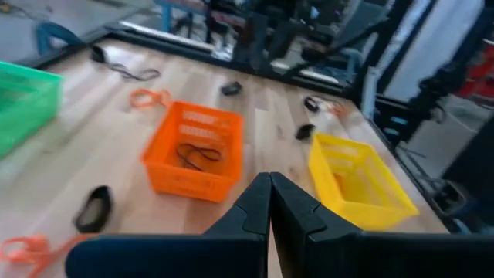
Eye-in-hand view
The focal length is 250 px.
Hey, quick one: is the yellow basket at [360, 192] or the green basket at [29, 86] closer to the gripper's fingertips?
The yellow basket

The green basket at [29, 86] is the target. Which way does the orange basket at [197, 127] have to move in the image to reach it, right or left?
Left

